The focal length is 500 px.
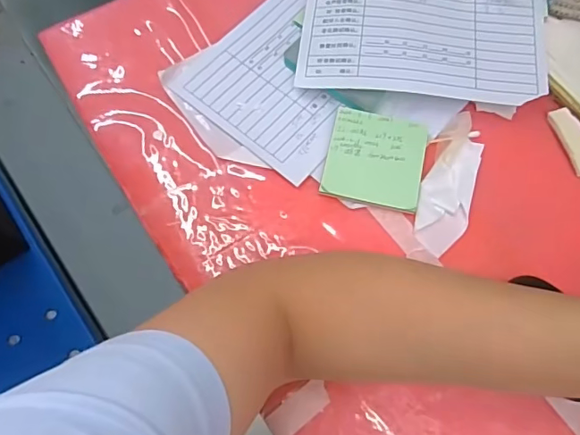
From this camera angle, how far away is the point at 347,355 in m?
0.286

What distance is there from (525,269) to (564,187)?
81mm

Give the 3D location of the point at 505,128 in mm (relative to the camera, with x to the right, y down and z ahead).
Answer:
(184, -76, 409)

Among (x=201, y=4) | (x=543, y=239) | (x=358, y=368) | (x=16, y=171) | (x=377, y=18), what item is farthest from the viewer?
(x=16, y=171)

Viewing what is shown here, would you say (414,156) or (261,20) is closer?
(414,156)

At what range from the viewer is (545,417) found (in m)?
0.331

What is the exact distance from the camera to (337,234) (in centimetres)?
38.3

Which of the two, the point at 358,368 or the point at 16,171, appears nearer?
the point at 358,368

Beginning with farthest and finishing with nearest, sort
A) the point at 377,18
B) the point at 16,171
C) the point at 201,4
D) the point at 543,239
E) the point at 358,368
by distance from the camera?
the point at 16,171 > the point at 201,4 > the point at 377,18 > the point at 543,239 > the point at 358,368

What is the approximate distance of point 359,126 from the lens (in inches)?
15.79

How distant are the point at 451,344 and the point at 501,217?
158mm

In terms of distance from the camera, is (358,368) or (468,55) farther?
(468,55)

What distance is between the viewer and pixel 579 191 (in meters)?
0.386

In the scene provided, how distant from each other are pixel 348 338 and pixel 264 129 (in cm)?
20.0

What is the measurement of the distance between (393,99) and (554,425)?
274mm

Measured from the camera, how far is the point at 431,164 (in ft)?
1.309

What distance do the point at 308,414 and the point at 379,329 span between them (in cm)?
9.6

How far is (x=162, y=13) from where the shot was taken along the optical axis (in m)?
0.456

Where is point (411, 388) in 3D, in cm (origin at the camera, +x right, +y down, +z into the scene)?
(8.5, 11.8, 34.6)

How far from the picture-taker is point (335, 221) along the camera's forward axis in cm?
38.6

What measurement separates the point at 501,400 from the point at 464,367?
96mm

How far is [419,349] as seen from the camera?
0.275 metres

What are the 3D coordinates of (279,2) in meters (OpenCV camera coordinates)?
(-0.009, -0.201, 0.460)
